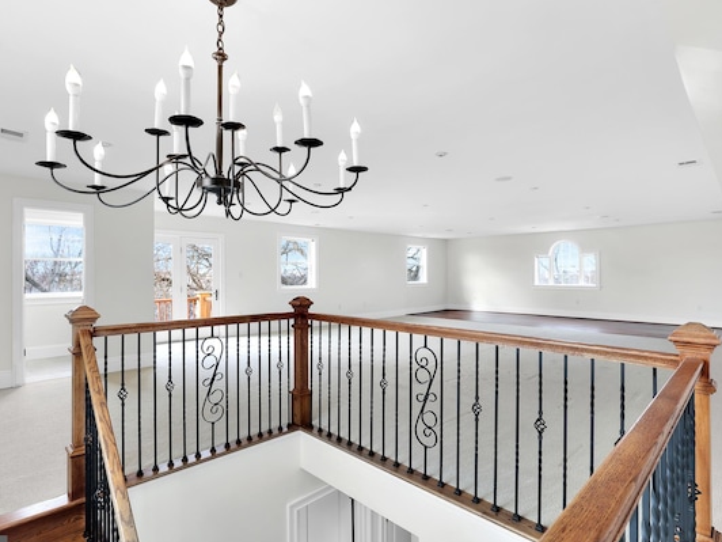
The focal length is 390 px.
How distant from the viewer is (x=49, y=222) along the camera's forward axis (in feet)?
20.4

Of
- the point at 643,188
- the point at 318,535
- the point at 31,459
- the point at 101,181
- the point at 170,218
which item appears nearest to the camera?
the point at 31,459

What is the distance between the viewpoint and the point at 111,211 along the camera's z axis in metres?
4.97

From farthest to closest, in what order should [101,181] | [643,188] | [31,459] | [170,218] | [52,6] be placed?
[170,218], [643,188], [101,181], [31,459], [52,6]

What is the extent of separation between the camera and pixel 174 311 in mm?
7162

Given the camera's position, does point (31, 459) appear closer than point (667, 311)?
Yes

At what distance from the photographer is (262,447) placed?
289cm

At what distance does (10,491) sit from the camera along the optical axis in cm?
232

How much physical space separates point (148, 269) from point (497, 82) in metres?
4.89

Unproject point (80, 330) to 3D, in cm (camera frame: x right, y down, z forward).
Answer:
(-159, 34, 213)

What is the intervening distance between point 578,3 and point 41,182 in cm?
556

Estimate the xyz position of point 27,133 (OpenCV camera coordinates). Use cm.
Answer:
(-279, -114, 314)

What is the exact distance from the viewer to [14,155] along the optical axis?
3.66m

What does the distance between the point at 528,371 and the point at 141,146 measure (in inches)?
202

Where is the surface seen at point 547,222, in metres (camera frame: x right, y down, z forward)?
(4.25, -1.11, 9.00)

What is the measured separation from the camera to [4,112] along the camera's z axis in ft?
8.97

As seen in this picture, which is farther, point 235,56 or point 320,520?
point 320,520

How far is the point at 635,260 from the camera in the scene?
1005cm

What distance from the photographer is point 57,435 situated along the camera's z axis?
122 inches

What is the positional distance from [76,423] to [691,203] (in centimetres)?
882

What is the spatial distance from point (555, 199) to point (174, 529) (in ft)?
20.9

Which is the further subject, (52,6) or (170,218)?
(170,218)

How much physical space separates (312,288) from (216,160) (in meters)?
7.76
